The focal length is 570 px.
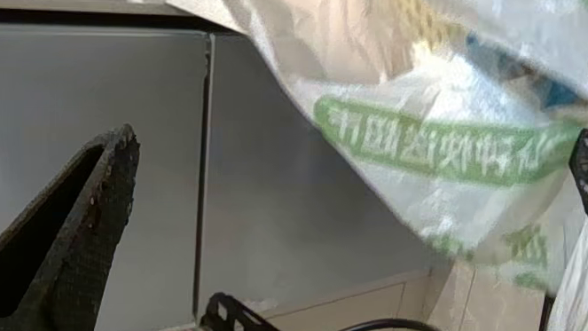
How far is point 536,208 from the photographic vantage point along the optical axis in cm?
29.1

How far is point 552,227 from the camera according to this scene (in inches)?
11.39

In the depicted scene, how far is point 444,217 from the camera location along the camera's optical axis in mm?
322

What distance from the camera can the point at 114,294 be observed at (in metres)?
1.114

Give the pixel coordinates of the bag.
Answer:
(503, 3)

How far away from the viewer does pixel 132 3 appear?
3.213ft

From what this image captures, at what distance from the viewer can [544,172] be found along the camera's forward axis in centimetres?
27.9

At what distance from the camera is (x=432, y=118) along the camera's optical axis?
0.319m

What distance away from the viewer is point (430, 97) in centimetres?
32.1

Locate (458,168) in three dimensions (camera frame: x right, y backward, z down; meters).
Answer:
(0.089, -0.313, 0.001)
